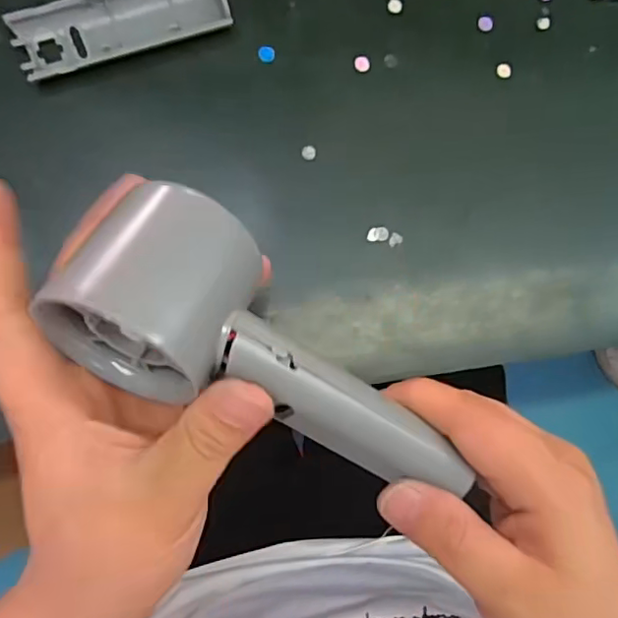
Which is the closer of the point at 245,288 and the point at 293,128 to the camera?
the point at 245,288

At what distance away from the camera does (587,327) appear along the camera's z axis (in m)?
0.317

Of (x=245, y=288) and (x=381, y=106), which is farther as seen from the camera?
(x=381, y=106)

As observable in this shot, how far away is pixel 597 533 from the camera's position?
7.80 inches

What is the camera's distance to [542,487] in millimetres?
198

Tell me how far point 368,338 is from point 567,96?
0.617ft

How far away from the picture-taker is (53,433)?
19.7cm

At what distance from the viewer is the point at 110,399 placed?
22.1cm

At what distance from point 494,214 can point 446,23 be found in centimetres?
11.4

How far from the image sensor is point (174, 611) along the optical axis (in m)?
0.403

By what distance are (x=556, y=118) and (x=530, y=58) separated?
3.8cm

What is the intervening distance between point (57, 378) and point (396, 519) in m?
0.126

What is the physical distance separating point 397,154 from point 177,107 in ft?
0.387

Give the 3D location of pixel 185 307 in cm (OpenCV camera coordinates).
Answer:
(-3.8, 0.0, 19.0)

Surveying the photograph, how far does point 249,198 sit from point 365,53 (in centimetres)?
10.6

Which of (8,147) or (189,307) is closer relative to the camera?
(189,307)

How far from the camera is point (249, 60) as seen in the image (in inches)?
12.95

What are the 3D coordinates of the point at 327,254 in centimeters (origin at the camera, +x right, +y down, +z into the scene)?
(1.1, -2.8, 31.6)

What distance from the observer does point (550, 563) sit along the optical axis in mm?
192

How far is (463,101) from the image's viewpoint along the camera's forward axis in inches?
13.14

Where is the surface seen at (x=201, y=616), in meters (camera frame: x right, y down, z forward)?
(-0.072, 0.212, 0.400)
